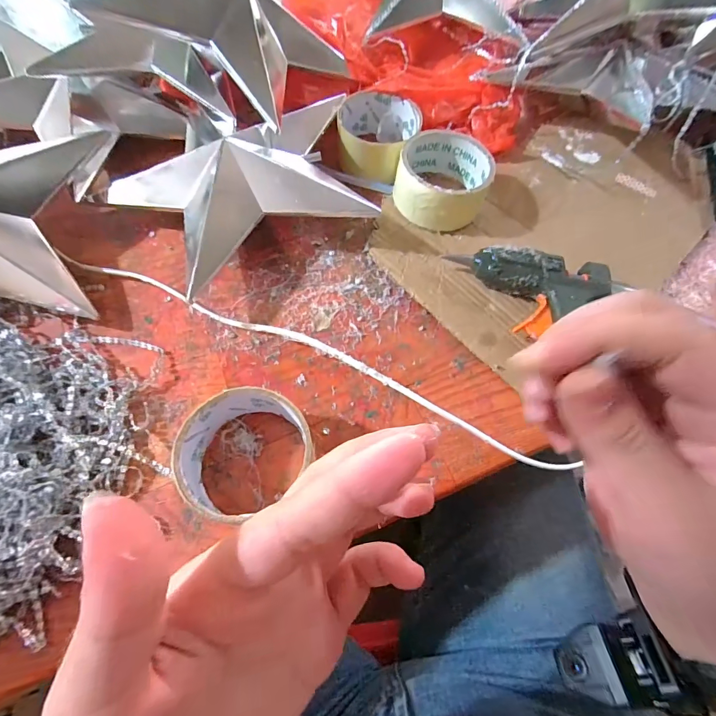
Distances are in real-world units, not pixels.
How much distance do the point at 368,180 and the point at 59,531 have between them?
37.0cm

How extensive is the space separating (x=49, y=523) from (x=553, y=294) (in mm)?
381

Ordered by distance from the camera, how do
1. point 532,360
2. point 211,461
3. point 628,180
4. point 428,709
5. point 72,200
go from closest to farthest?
point 532,360 → point 211,461 → point 428,709 → point 72,200 → point 628,180

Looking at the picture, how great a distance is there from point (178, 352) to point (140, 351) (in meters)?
0.030

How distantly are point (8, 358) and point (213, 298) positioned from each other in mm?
144

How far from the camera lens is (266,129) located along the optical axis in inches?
13.24

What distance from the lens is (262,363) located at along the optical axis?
0.999ft

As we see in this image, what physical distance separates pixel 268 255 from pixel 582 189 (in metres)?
0.320

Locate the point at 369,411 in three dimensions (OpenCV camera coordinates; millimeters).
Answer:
(9, 41, 289)

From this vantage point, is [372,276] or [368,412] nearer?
[368,412]

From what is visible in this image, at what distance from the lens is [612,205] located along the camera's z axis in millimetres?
381

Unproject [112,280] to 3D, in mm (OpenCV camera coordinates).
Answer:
(-214, -67, 333)

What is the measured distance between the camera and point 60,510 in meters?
0.237

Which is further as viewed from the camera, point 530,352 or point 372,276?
point 372,276

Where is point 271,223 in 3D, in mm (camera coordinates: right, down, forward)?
(-84, -129, 369)

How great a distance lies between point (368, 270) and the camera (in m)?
0.340

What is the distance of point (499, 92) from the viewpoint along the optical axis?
0.400 metres

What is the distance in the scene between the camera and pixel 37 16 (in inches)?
16.20

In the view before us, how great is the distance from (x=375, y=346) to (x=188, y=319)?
156 mm

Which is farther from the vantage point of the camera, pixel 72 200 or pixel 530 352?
pixel 72 200

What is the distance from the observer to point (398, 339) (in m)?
0.315

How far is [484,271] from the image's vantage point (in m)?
0.314

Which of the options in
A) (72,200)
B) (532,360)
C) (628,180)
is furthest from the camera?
(628,180)
